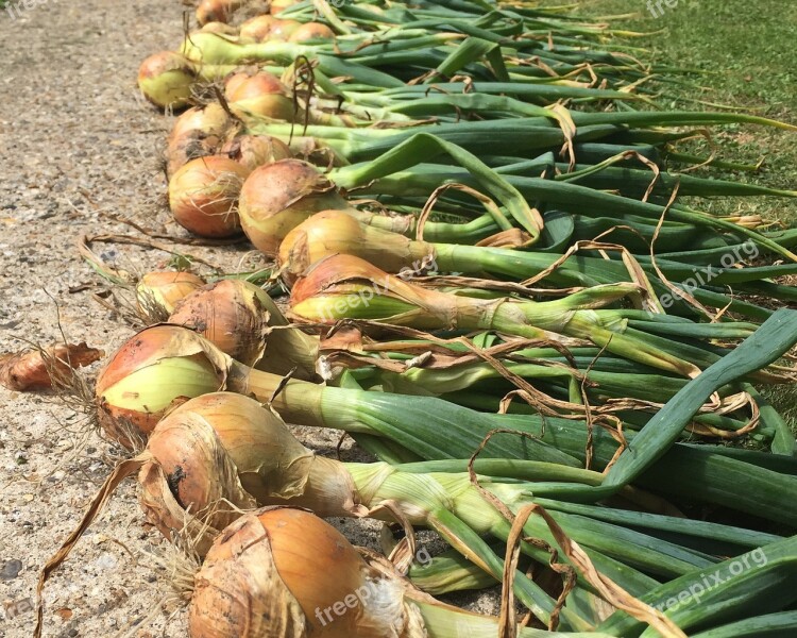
From the spot at column 770, row 336, how far is the onion @ column 345, row 241 in inches? No need to be exact.
Answer: Straight-line distance, the spot at column 770, row 336 to the onion @ column 345, row 241: 13 inches.
Please tell me the depth of the onion @ column 345, row 241 as seen from the camera. (in inches) No need to be exact.
Answer: From where the picture was taken, the onion @ column 345, row 241 is about 36 inches away.
What's the z-distance of the spot at column 75, row 117 from the camera in inches? No need to be exact.
Answer: The estimated depth of the spot at column 75, row 117 from the camera is 53 inches.
Depth of the spot at column 770, row 336 from the viewer in inches? No need to be exact.
Answer: Seen from the camera, the spot at column 770, row 336 lies at a depth of 28 inches.
For this image, determine the depth of the spot at column 781, row 208. (in inches) No need to be exact.
Answer: From the viewpoint of this photo, the spot at column 781, row 208 is 45 inches away.
